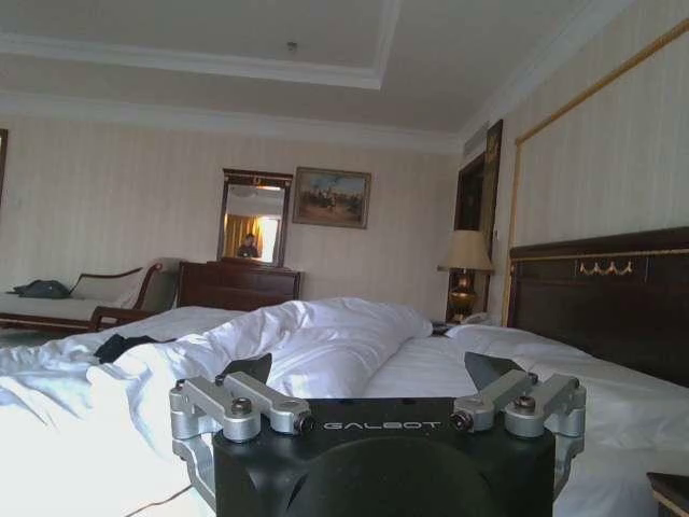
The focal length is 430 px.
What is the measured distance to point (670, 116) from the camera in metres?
1.625

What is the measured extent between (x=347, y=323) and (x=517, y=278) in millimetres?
1678

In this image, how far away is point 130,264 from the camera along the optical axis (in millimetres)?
4487

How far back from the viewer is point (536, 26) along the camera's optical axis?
8.423 ft

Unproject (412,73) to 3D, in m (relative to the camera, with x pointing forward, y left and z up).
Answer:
(3.289, -0.519, 1.479)

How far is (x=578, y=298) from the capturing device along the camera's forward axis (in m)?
2.049

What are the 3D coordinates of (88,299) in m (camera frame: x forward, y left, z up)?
(4.336, 2.642, -0.369)

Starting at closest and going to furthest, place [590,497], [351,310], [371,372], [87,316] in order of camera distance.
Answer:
[590,497]
[371,372]
[351,310]
[87,316]

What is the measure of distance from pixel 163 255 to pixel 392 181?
2.568 m

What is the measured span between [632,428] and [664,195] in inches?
39.79

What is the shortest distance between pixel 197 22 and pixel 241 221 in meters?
1.951

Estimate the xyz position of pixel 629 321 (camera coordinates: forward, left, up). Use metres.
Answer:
(1.688, -1.134, -0.230)

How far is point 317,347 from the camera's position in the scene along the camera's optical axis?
1250 mm

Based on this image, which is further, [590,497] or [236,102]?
[236,102]

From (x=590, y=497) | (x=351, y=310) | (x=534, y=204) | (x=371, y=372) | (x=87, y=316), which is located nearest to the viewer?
(x=590, y=497)

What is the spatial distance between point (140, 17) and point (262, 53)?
88.8 centimetres

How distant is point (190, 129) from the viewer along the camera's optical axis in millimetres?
4517

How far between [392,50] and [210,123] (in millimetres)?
2356

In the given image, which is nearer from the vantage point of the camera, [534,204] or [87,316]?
[534,204]

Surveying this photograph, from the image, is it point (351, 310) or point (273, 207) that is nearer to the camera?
point (351, 310)

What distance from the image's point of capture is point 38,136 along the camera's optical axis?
4.457m

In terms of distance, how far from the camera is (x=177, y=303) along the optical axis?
4055 millimetres

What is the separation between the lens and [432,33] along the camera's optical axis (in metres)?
2.738
